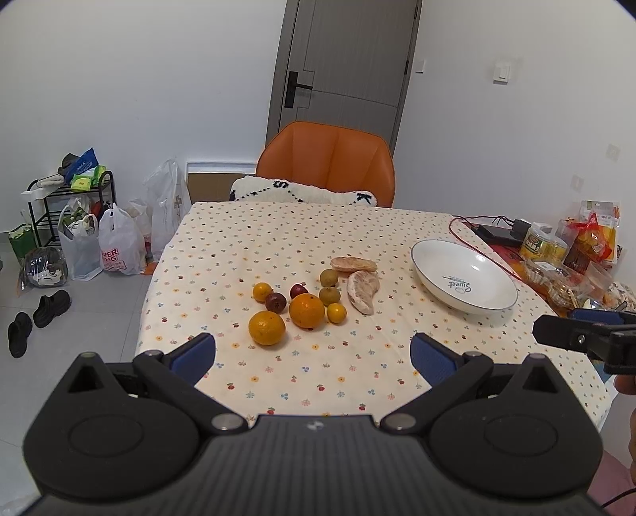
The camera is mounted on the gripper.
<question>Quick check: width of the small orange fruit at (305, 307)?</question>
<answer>4.1 centimetres</answer>
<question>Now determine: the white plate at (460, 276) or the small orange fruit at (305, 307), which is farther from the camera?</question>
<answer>the white plate</answer>
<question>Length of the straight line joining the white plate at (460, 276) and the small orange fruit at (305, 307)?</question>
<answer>32.3 centimetres</answer>
